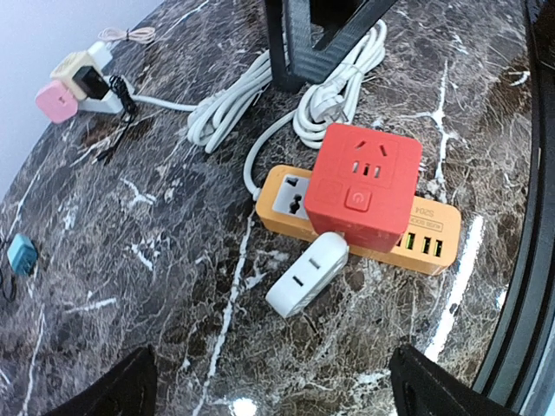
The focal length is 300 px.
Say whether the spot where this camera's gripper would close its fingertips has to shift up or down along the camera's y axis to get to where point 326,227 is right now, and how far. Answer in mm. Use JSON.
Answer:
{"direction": "up", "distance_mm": 43}

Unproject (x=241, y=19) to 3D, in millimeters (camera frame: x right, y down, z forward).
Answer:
(-46, -303, 408)

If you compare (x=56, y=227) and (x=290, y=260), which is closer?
(x=290, y=260)

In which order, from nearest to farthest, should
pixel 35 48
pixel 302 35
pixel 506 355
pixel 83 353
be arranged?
pixel 302 35 → pixel 506 355 → pixel 83 353 → pixel 35 48

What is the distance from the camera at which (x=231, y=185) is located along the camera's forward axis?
28.5cm

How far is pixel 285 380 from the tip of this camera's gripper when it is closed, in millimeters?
138

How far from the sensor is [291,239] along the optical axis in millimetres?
250

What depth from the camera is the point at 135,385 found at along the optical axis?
7.5 cm

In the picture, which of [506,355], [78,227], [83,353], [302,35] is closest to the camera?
[302,35]

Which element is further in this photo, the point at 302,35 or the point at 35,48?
the point at 35,48

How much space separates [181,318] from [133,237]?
0.337ft

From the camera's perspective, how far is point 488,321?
0.182 m

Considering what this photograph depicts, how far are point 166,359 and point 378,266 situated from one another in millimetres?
200

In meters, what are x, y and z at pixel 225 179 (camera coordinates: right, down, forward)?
(-0.044, -0.029, 0.289)

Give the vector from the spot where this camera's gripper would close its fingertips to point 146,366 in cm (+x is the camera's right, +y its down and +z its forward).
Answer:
(-4.4, -0.1, -0.7)

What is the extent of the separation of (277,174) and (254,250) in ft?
0.223

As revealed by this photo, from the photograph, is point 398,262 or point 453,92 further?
point 453,92

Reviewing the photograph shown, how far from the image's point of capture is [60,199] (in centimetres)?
34.6

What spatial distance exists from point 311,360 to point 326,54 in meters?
0.206

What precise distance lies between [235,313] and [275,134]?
0.176 metres

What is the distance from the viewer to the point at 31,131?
43.5cm

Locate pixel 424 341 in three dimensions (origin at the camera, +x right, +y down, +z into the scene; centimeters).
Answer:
(11.8, 10.1, 19.2)

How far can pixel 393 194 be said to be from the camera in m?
0.151

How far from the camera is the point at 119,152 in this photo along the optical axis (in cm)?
34.7

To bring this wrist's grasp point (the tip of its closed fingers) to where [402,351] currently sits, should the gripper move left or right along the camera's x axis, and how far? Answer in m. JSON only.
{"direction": "right", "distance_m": 0.042}

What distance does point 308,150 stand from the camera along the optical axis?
281 mm

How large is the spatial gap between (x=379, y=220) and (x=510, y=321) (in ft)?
0.546
